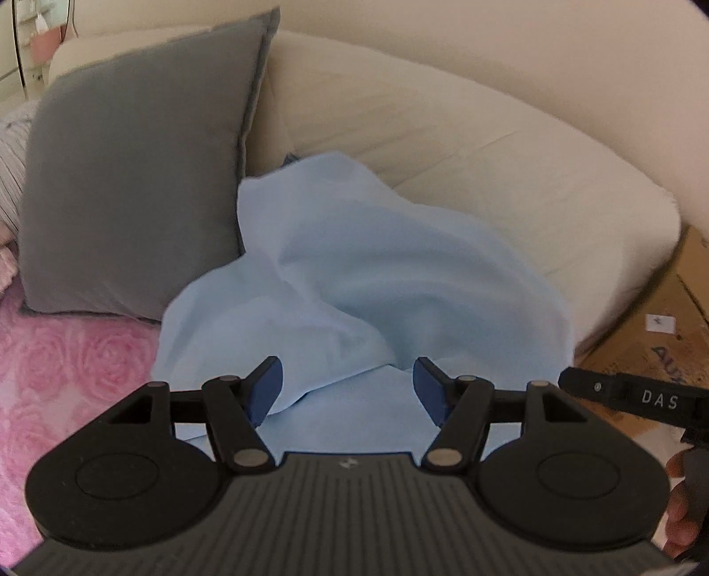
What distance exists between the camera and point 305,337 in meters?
0.219

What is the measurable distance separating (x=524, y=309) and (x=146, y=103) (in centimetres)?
43.1

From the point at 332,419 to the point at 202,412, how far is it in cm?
13.2

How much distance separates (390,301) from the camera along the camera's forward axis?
0.688ft

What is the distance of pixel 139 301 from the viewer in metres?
0.335

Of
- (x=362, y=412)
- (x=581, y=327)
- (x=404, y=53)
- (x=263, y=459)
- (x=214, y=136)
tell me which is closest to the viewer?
(x=263, y=459)

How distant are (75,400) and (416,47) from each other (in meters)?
0.712

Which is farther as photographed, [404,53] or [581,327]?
[404,53]

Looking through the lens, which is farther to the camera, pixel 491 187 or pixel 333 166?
pixel 491 187

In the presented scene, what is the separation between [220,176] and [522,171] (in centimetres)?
32.5

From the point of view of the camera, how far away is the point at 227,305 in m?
0.271

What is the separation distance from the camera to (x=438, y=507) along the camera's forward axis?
1.84 inches

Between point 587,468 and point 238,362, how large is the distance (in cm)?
23.5

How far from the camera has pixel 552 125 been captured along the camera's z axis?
0.296 m

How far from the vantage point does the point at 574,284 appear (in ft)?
1.059

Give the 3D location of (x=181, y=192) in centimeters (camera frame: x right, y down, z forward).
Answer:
(-17.1, -9.4, 30.2)

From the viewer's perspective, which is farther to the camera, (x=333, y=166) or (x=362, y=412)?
(x=333, y=166)

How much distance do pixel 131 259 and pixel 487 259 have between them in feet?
1.164

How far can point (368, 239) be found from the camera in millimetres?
215

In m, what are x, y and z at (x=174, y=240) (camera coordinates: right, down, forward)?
(-0.180, -0.044, 0.310)

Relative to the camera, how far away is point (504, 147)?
1.009 ft

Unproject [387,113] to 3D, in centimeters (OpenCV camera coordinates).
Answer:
(4.6, -19.0, 33.2)

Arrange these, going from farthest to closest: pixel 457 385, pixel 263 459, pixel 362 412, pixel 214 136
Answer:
pixel 214 136
pixel 362 412
pixel 457 385
pixel 263 459
